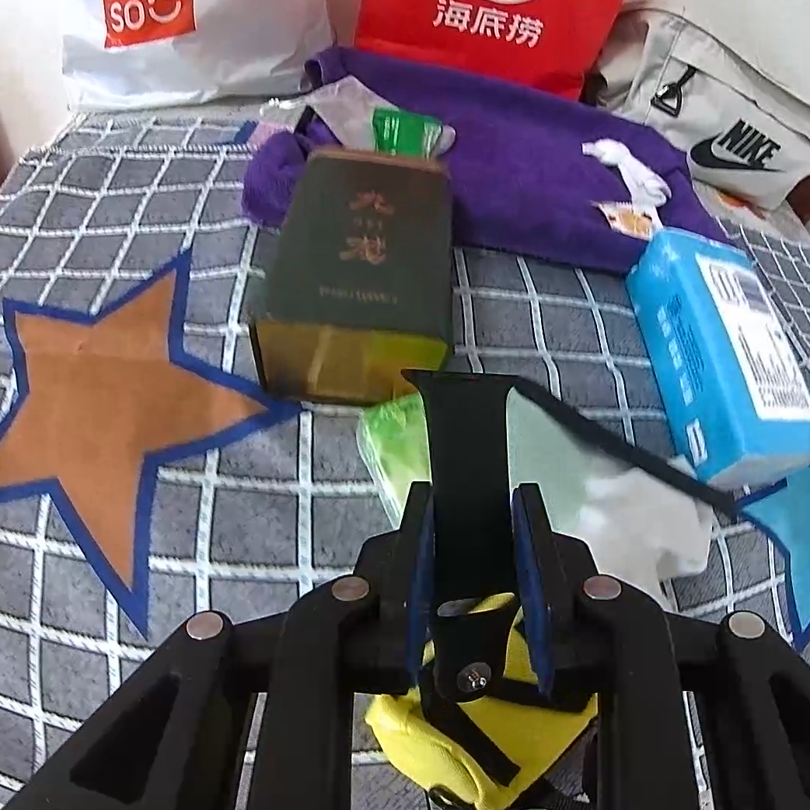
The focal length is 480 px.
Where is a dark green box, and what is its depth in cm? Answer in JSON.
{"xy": [356, 279], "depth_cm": 18.1}
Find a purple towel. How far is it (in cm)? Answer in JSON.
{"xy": [526, 155], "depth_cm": 37.6}
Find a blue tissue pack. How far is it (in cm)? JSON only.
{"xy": [722, 348], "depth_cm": 23.4}
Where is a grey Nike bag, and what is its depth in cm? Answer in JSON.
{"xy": [722, 123], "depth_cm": 41.1}
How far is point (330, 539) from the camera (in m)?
0.183
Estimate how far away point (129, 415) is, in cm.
18.0
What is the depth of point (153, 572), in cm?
15.1
